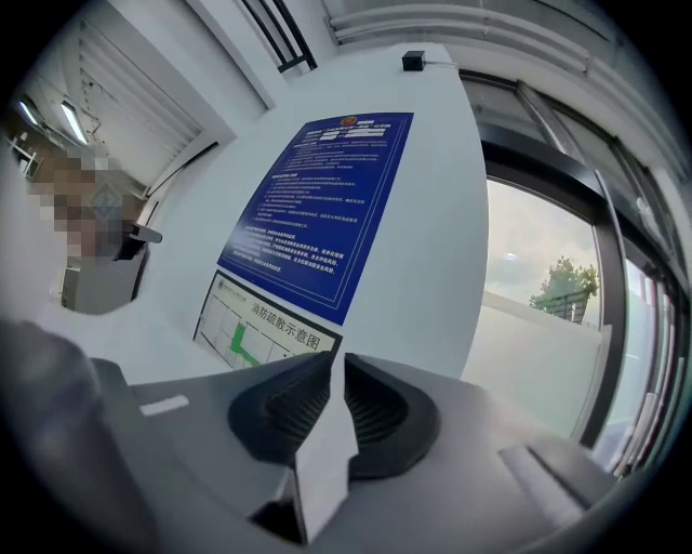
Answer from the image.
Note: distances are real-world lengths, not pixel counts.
Straight-line distance, the spot at pixel (494, 313) to the spot at pixel (383, 269): 20.4 inches.
The distance from the camera to the spot at pixel (494, 313) is 16.5 inches.
The spot at pixel (377, 235) is at a depth of 8.0 inches.
In camera coordinates, the spot at pixel (428, 246) has a depth of 7.2 inches.
In this photo, of the spot at pixel (357, 195) and the spot at pixel (383, 269), the one closer to the camera is the spot at pixel (383, 269).
In camera coordinates, the spot at pixel (353, 322) has a depth of 7.2 inches.
The camera sees the spot at pixel (473, 173) at a depth of 7.5 inches.
